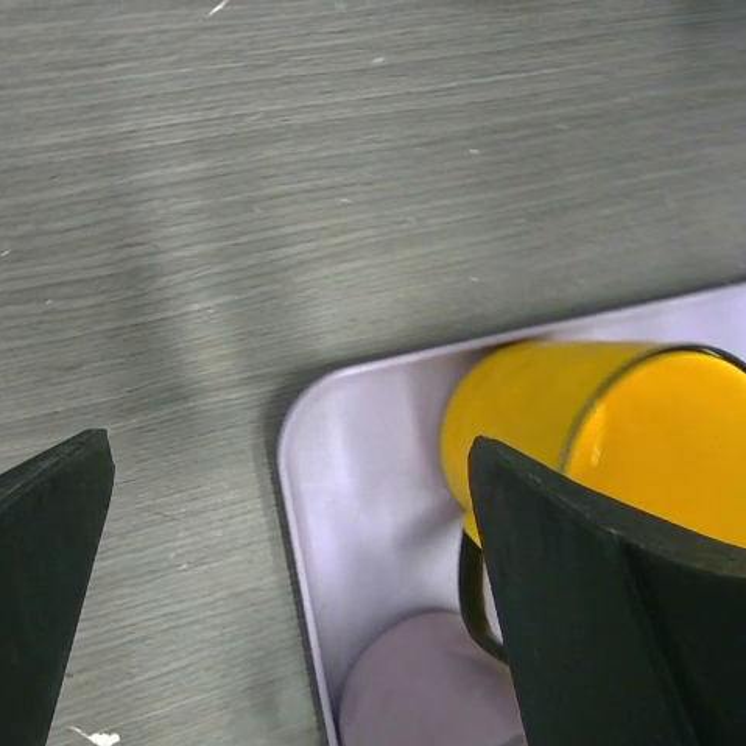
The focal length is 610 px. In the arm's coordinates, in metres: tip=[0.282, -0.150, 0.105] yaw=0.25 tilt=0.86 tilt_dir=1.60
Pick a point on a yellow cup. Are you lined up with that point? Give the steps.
Yellow cup: pixel (673, 432)
Going straight down, the gripper lands at: (232, 407)
Gap right in the picture ≈ 0.156 m
Gap up in the picture ≈ -0.007 m
Picture right, in the arm's axes = (cos(yaw), sin(yaw)) = (cos(0.25), sin(0.25)) = (0.969, 0.247)
Picture up, in the arm's axes = (-sin(yaw), cos(yaw)) = (-0.247, 0.969)
Move = gap right · picture right + gap up · picture up = 0.156 · (0.969, 0.247) + (-0.007) · (-0.247, 0.969) = (0.153, 0.032) m
Target = tip + move = (0.282, -0.150) + (0.153, 0.032) = (0.435, -0.118) m
Distance to move = √(0.153² + 0.032²) = 0.156 m
Lined up (within 0.02 m)? 0.156 ≥ 0.02, so no
